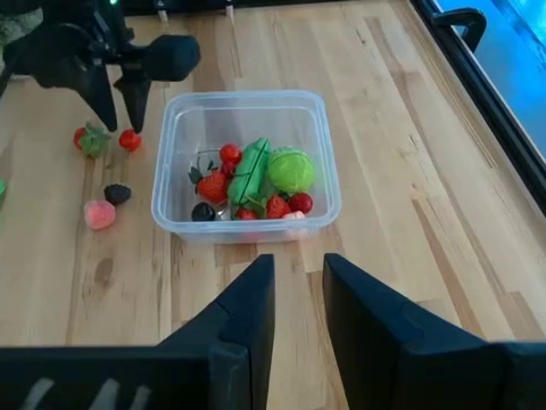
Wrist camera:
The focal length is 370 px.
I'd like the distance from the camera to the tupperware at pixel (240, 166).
39.4 cm
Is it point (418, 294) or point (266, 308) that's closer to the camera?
point (266, 308)
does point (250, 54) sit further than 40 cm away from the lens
yes
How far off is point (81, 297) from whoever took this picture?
34.5 cm
